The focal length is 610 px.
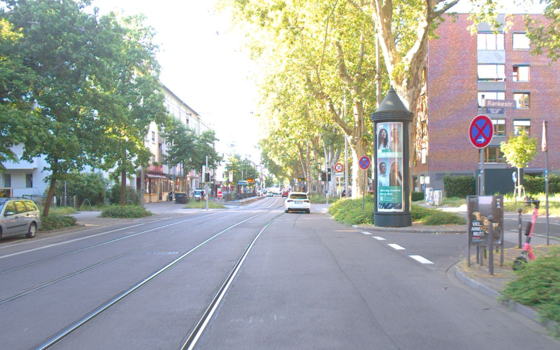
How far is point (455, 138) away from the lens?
6890 cm

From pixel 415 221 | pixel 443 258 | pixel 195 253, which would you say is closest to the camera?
pixel 443 258

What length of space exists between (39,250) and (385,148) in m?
13.1

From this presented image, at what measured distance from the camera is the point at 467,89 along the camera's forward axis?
69.0 metres

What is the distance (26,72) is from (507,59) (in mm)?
56562

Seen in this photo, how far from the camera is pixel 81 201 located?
4997 centimetres

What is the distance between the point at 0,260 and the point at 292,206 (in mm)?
28517

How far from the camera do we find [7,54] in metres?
29.8

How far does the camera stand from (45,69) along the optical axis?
3271 cm

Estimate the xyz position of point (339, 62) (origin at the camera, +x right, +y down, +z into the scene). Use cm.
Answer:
(414, -753, 4243)

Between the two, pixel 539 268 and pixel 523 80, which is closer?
pixel 539 268

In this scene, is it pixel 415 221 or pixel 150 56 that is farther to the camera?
pixel 150 56

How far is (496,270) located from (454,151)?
61.0 m

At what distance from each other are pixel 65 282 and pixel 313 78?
3588 centimetres

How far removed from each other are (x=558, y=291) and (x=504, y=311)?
0.75 metres

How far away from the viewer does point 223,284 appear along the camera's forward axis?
32.9ft

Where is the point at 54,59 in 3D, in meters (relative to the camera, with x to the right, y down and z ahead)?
(-10.83, -5.30, 29.96)

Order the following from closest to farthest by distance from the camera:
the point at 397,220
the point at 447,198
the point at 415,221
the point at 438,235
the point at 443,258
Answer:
the point at 443,258 < the point at 438,235 < the point at 397,220 < the point at 415,221 < the point at 447,198

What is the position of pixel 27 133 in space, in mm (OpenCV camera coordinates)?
(-10286, -1618, 25364)

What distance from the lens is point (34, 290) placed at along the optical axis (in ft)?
31.3

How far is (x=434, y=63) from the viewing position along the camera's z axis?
69028 millimetres

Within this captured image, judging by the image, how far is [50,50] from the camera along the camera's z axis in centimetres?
2898

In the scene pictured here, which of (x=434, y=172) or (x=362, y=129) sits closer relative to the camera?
(x=362, y=129)
